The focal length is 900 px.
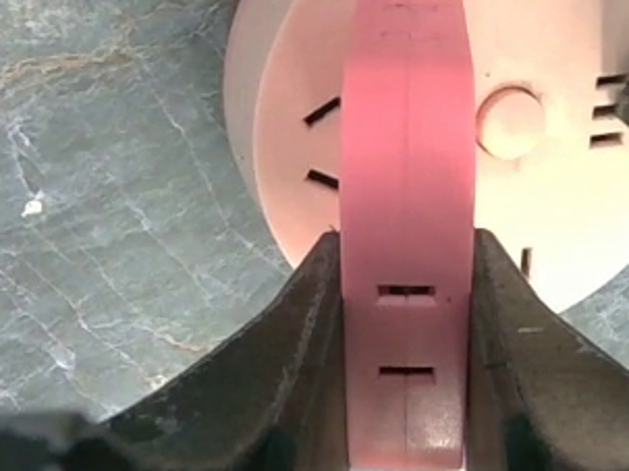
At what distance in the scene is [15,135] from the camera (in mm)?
197

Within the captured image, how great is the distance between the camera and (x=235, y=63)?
17.7 cm

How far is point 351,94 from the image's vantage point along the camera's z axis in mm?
106

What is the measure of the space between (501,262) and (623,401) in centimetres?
4.6

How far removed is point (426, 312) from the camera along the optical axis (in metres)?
0.106

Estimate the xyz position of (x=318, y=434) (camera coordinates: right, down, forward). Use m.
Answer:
(0.001, 0.016, 0.073)

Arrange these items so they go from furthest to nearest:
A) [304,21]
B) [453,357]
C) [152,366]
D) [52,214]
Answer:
1. [152,366]
2. [52,214]
3. [304,21]
4. [453,357]

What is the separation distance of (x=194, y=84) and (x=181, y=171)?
21mm

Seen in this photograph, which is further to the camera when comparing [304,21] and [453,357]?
[304,21]

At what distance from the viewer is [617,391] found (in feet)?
0.270

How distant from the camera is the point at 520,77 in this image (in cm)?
16.5

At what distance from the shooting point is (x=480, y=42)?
159 mm

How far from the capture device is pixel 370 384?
87 millimetres

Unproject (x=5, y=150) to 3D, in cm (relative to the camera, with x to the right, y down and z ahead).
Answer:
(-6.5, -1.9, 19.9)

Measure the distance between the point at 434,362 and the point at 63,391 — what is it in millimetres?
162

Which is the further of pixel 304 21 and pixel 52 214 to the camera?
pixel 52 214

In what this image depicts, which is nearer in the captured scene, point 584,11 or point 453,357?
point 453,357

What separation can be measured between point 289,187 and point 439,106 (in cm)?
6.5

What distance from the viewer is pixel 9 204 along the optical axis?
206 mm

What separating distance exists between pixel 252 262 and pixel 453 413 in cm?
14.6

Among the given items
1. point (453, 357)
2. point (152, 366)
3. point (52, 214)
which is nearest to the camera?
point (453, 357)

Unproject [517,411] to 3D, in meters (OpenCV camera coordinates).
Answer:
(0.017, 0.015, 0.077)
